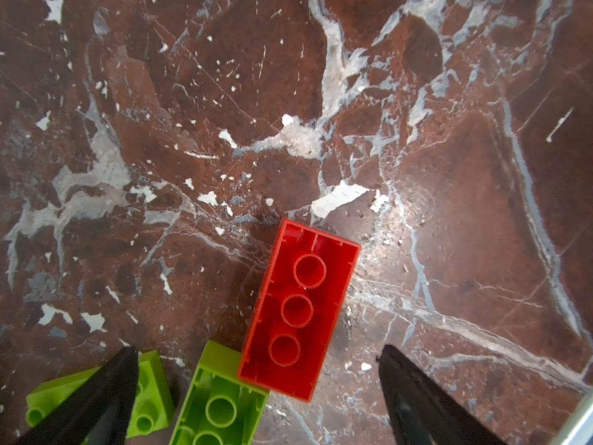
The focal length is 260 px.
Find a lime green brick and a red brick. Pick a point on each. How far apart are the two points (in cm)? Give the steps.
Lime green brick: at (218, 400), depth ≈ 11.1 cm
Red brick: at (299, 308), depth ≈ 10.6 cm
Difference in the image plane ≈ 5.2 cm
Depth difference = 11.1 - 10.6 = 0.5 cm
Distance = √(difference in the image plane² + depth difference²) = √(5.2² + 0.5²) = 5.2 cm
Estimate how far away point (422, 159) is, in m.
0.120
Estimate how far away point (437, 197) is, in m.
0.121
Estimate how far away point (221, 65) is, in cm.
12.1
